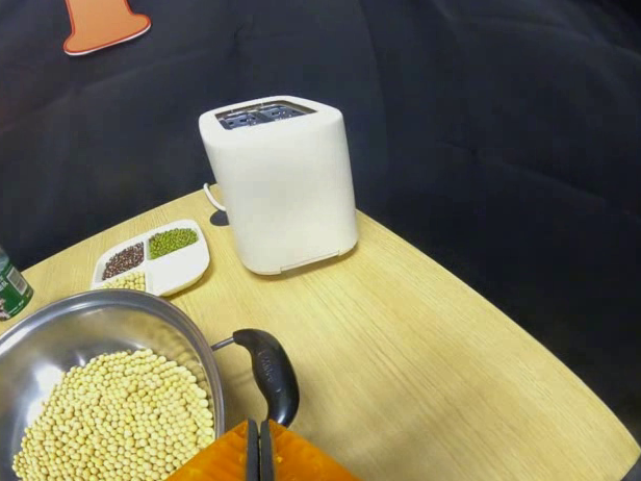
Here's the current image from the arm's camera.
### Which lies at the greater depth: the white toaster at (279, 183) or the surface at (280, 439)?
white toaster at (279, 183)

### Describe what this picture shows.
A wooden table against a dark cloth backdrop holds a white toaster, a metal pan full of yellow beans, a small divided dish of beans and part of a green can, with orange gripper fingers at the bottom edge.

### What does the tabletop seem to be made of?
Light-coloured wood

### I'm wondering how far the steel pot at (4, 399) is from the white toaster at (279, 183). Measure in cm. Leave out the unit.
32.2

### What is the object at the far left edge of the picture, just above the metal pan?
It looks like a green can, only partly in view.

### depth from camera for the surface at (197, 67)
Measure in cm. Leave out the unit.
49.4

